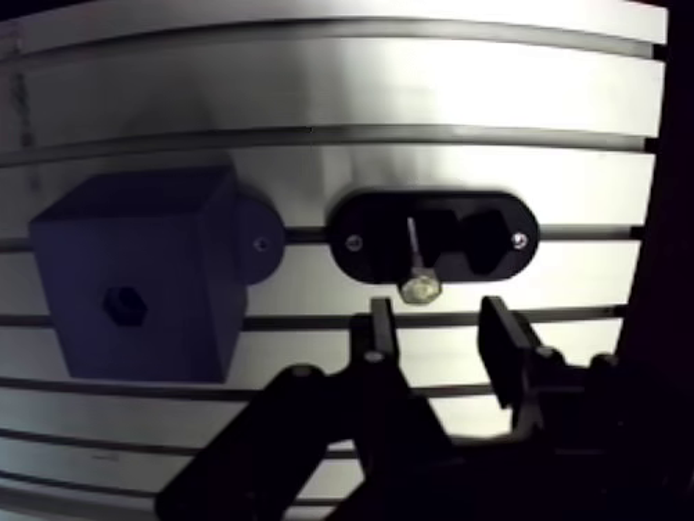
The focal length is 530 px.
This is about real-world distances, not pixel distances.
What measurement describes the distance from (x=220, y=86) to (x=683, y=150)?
141.7 cm

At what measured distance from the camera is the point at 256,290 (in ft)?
0.896

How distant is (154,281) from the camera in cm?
19.3

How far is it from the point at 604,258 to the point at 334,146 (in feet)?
0.520

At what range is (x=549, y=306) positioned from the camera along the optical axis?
0.930ft

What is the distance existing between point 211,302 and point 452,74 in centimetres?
14.5

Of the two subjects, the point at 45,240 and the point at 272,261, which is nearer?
the point at 45,240

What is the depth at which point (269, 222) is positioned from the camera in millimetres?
251

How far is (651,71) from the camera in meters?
0.226

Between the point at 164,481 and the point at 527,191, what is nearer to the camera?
the point at 527,191

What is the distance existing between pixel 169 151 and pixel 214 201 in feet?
0.198

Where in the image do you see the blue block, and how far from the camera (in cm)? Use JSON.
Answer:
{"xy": [175, 236], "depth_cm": 18.6}

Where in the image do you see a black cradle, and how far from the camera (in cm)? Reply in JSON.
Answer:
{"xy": [493, 239], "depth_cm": 22.8}

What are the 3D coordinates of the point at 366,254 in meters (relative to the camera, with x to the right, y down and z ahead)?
(0.009, -0.003, 0.252)

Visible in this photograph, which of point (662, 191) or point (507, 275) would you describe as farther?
point (662, 191)

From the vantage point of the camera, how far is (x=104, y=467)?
0.331 m

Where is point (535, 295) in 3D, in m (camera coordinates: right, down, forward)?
(0.103, 0.019, 0.278)

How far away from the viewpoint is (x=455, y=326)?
286 mm

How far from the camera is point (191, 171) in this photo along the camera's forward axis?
9.34 inches
